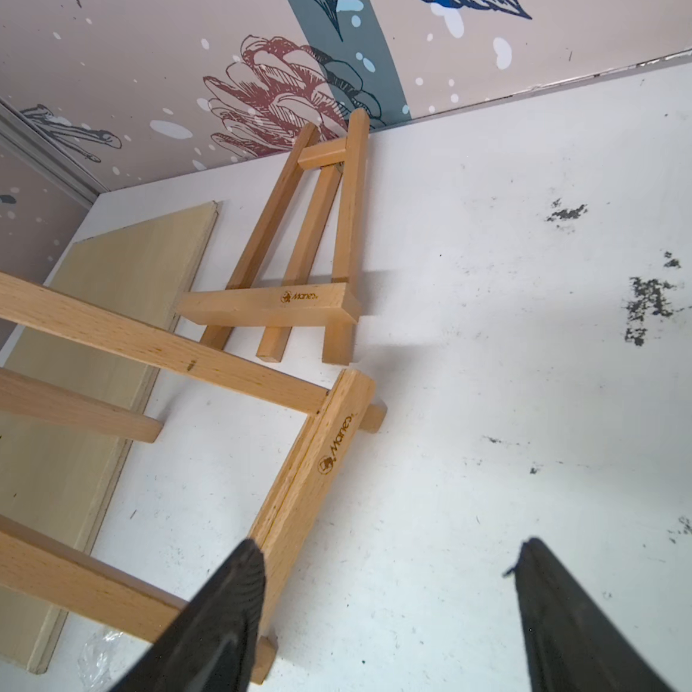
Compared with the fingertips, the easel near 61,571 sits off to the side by 15.3 cm to the left.
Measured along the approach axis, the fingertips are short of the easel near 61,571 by 5.5 cm.
